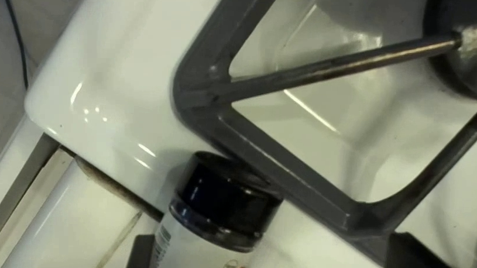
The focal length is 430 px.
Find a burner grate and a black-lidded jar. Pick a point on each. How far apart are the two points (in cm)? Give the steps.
Burner grate: at (292, 179), depth ≈ 21.0 cm
Black-lidded jar: at (203, 257), depth ≈ 17.6 cm
Offset across the image ≈ 5.6 cm
Depth offset = 21.0 - 17.6 = 3.4 cm
Straight-line distance = √(offset across the image² + depth offset²) = √(5.6² + 3.4²) = 6.6 cm
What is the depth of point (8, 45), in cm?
106.5
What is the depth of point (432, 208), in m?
0.240
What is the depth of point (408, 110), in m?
0.226
